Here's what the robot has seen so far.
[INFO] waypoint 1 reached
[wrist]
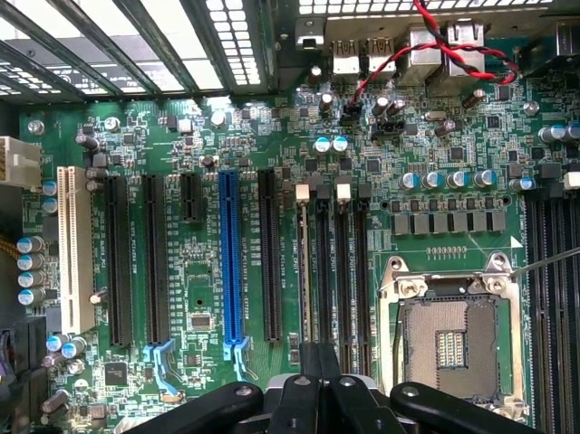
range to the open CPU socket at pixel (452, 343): 191 mm
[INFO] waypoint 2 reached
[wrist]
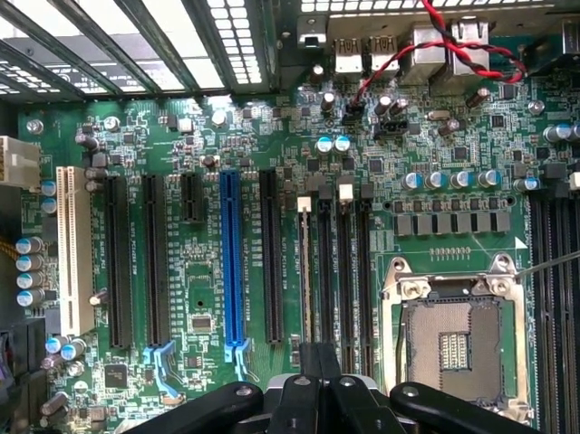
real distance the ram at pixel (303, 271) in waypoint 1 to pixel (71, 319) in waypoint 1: 121 mm
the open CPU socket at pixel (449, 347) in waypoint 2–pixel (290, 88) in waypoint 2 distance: 164 mm
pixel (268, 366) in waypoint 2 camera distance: 191 mm
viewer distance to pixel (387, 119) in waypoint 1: 194 mm
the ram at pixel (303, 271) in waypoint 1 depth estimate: 192 mm
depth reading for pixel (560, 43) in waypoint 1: 168 mm
